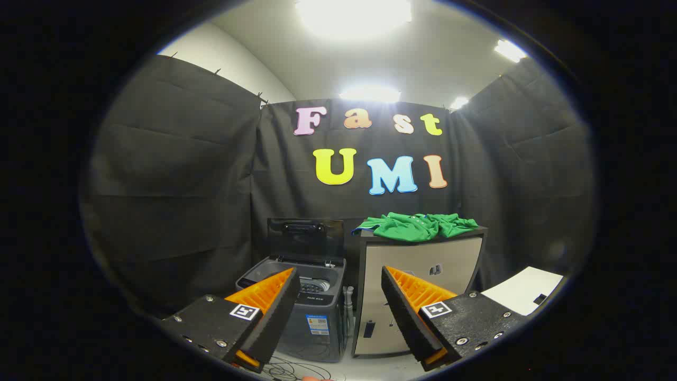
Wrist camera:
1. Using depth, how far is the spot at pixel (300, 239) from the cabinet located at (423, 265) in centimetres? Reply in plain English.
Close to 52cm.
2. So is the washing machine located at (310, 296) further from the camera than 20cm, would you say?
yes
3. What's the distance from my viewpoint to the spot at pixel (426, 199) in centimetres? Reply in plain English.
The spot at pixel (426, 199) sits about 119cm away.
4. For this image, determine the depth of the green clothes located at (420, 226). Report lengths in centimetres. Reply in plain English.
I'd say 45cm.
5. I want to know how far the spot at pixel (456, 142) is from the green clothes located at (420, 226). Report lengths in centimetres. Reply in plain English.
My estimate is 130cm.
6. From where this photo was taken, how far away is the cabinet located at (423, 265) in centimetres? Reply in plain English.
That's 41cm.
7. Estimate the distance that separates the washing machine located at (310, 296) and the spot at pixel (426, 280). Report lengths in centimetres. Reply in plain English.
It's about 36cm.
8. distance from the spot at pixel (321, 152) to the spot at pixel (309, 295) in centimetres? Reply in plain English.
Looks like 109cm.
